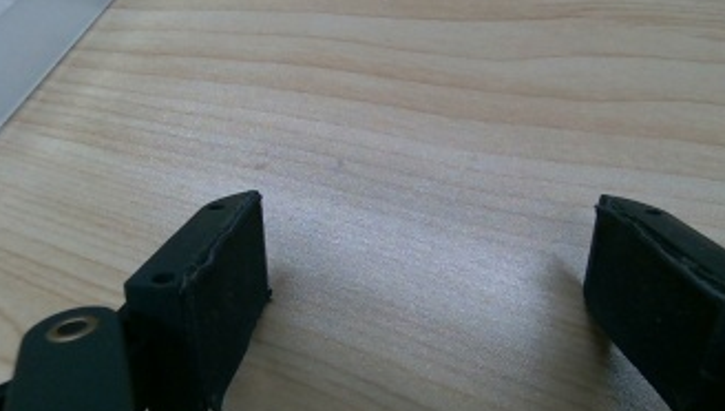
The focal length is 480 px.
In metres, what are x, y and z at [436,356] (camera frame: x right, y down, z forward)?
(0.015, 0.031, 0.096)

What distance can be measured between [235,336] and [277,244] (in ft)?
0.118

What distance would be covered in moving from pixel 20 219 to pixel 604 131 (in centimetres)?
14.5

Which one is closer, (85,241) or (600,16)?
(85,241)

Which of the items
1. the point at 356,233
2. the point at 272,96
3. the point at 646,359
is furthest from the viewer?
the point at 272,96

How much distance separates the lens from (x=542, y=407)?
0.091 meters

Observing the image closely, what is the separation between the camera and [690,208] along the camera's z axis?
0.110 m

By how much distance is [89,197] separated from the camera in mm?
118

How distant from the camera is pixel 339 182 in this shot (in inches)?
4.63

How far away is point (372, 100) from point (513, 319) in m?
0.067

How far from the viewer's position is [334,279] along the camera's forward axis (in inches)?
4.15

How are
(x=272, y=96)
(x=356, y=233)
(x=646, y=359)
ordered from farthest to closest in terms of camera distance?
(x=272, y=96) > (x=356, y=233) > (x=646, y=359)

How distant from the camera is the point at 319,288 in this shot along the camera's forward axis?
0.105 metres

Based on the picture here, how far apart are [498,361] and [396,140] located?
0.192 feet

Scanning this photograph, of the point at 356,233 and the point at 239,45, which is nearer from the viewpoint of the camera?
the point at 356,233

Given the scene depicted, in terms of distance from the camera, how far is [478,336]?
0.098m

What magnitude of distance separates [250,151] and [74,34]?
0.227 ft

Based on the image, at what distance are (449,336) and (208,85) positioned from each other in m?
0.093

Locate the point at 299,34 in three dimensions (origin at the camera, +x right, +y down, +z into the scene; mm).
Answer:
(-18, -50, 143)

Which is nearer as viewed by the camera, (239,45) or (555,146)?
(555,146)

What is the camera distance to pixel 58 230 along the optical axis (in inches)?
4.50

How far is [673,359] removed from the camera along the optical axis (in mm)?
66

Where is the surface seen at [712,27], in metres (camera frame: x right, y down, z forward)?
(0.105, -0.054, 0.139)
